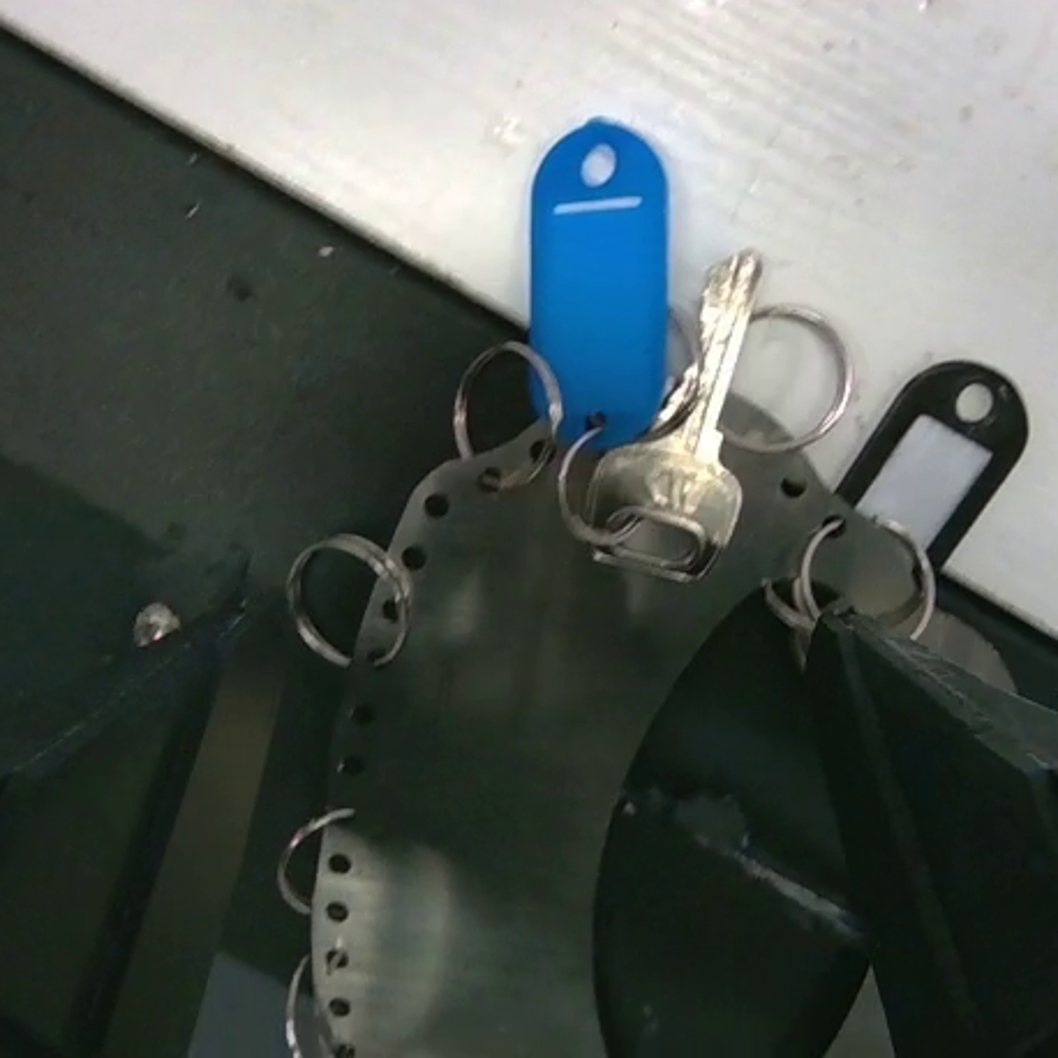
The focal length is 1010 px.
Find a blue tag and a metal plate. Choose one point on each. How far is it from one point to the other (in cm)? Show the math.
Blue tag: pixel (599, 296), depth ≈ 15.1 cm
Metal plate: pixel (490, 735), depth ≈ 16.5 cm
Offset across the image ≈ 7.1 cm
Depth offset = 16.5 - 15.1 = 1.4 cm
Straight-line distance = √(offset across the image² + depth offset²) = √(7.1² + 1.4²) = 7.2 cm
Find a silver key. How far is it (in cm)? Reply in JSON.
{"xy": [666, 490], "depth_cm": 15.1}
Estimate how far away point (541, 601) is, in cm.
16.1
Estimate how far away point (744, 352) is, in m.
0.162
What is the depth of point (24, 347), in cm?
16.7
